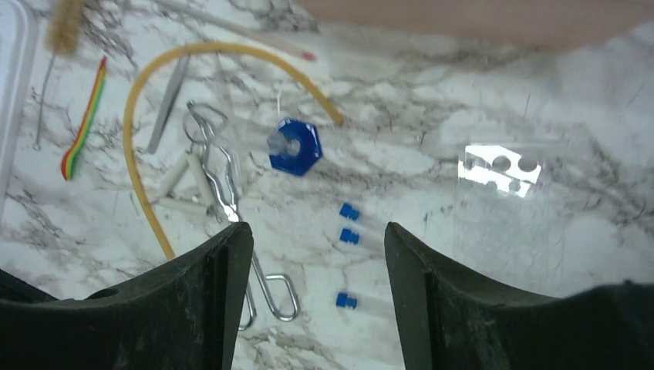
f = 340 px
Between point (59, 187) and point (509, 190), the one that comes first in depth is point (509, 190).
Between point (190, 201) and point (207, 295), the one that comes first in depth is point (207, 295).
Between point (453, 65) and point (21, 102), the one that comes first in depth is point (453, 65).
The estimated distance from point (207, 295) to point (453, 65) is 29 centimeters.
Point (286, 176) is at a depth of 33 centimeters.
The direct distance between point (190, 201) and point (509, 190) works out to 31 centimeters.
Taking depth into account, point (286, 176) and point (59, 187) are 27 centimeters apart.
